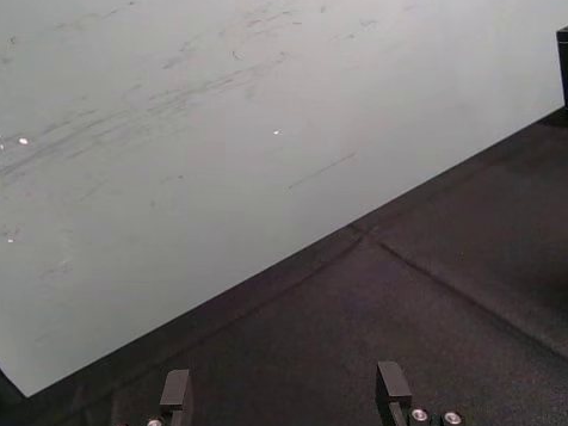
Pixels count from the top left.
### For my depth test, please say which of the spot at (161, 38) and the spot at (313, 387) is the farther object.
spot at (161, 38)

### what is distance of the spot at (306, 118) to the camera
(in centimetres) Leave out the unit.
70.6

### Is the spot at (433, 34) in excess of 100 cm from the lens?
no

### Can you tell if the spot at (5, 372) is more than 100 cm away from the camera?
no

